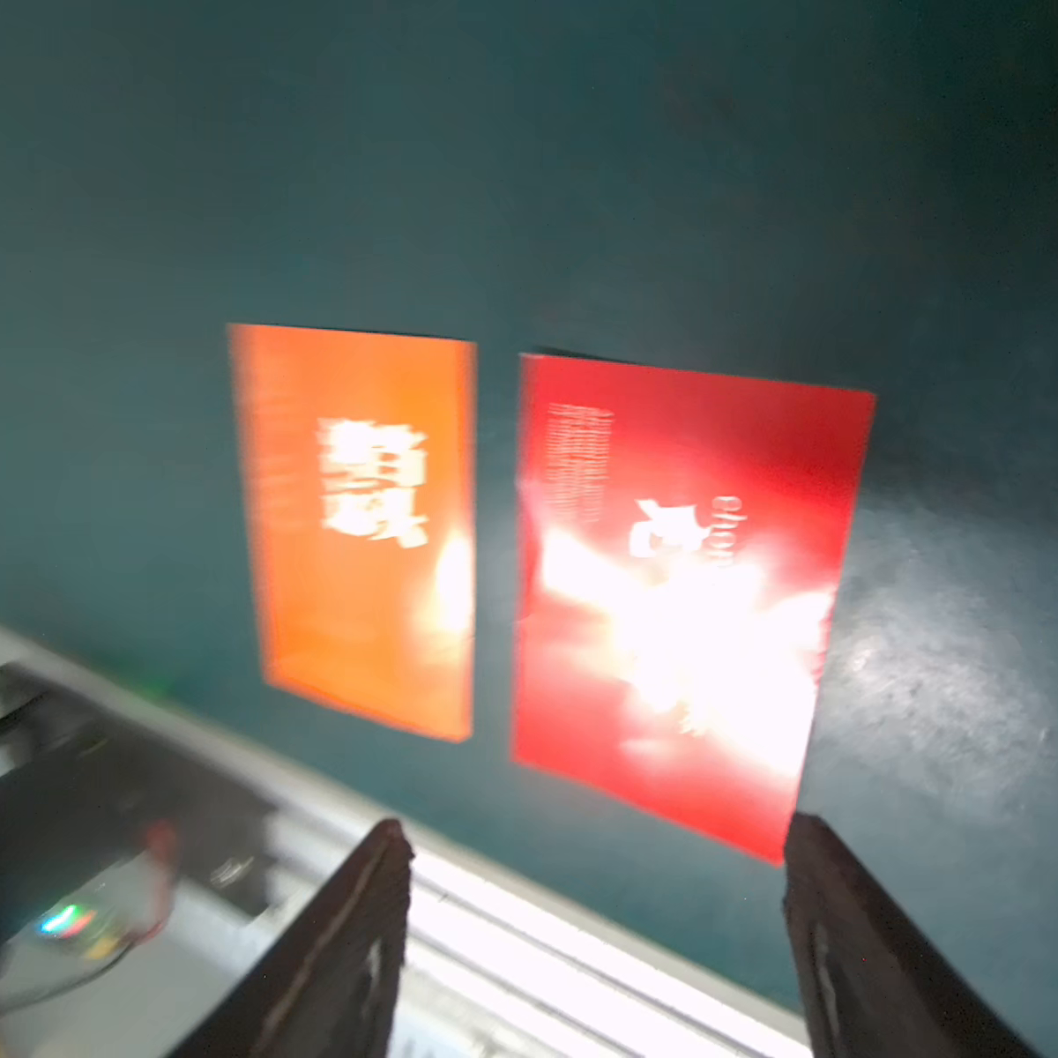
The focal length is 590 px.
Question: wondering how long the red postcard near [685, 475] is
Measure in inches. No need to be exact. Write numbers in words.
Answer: Six inches

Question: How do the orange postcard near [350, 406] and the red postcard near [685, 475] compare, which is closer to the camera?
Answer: The red postcard

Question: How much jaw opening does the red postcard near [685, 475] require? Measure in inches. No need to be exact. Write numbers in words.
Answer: Four inches

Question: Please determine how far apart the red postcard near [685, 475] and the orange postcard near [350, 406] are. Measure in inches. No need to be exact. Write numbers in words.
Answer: Five inches

